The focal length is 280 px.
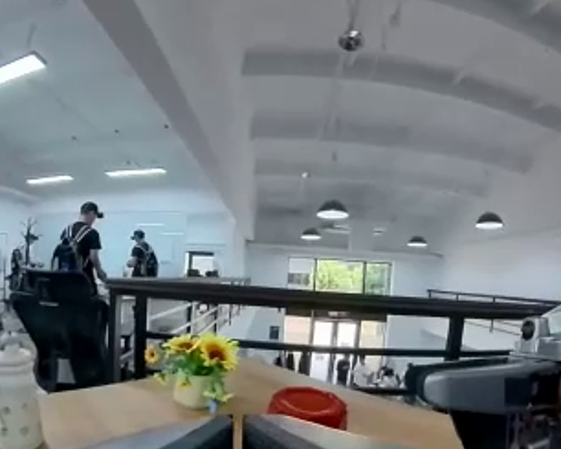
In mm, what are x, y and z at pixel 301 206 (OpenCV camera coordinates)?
(487, -426, 6518)

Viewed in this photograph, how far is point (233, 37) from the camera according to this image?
2.94 metres

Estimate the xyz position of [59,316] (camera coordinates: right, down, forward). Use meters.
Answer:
(-1.007, 0.388, 0.975)

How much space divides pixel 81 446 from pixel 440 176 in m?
6.78

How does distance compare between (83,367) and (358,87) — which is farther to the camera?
(358,87)

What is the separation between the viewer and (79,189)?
499.8cm

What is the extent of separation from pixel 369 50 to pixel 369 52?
0.03 m

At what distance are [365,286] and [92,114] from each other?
21.486ft

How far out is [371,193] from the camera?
6493 mm

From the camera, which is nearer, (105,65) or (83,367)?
(83,367)

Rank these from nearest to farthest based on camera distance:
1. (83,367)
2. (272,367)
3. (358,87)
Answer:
(272,367)
(83,367)
(358,87)

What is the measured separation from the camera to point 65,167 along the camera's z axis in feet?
15.98

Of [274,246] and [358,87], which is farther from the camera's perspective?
[274,246]

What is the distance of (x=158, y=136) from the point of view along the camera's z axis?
15.226 ft

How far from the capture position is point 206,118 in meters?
2.17

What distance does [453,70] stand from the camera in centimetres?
329.6

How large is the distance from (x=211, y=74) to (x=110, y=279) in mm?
1946

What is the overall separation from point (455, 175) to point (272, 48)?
14.725 ft

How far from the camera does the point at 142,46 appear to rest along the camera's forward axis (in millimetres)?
1200

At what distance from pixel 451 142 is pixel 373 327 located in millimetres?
4054

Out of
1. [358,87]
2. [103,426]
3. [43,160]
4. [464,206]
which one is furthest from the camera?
[464,206]

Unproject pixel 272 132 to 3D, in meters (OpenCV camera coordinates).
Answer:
(-0.117, -1.581, 4.819)

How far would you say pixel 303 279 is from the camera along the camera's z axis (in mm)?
6312
